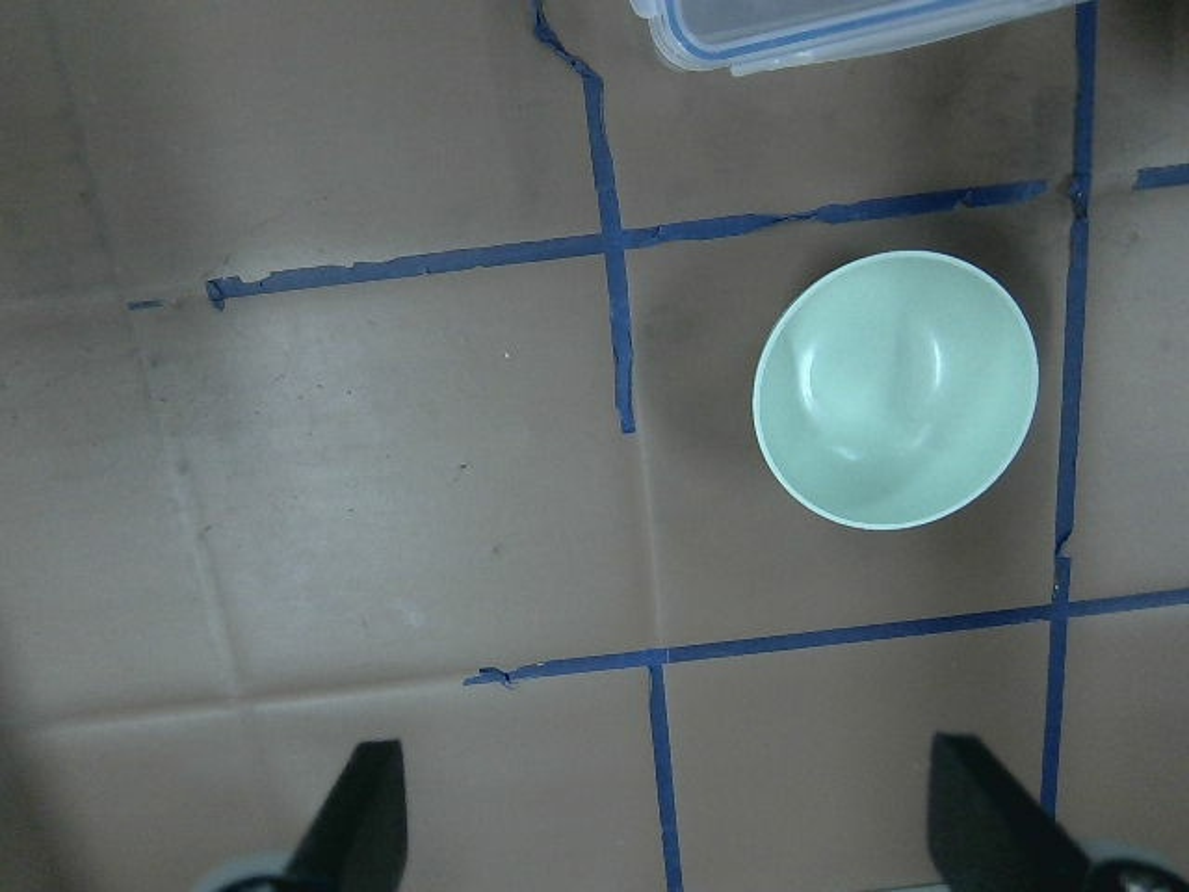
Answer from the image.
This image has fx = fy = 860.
Looking at the green bowl, how wide is it? [cm] ~13.4 cm.
Give me the range from the camera to the green bowl. [cm] ~45.6 cm.
